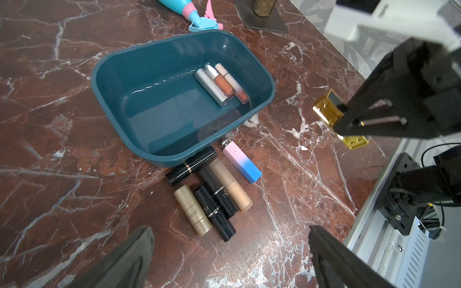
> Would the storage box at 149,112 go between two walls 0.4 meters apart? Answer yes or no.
yes
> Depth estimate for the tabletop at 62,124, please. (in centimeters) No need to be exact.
approximately 22 centimeters
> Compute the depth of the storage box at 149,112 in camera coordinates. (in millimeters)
approximately 262 millimeters
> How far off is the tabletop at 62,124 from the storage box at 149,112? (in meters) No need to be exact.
approximately 0.11 meters
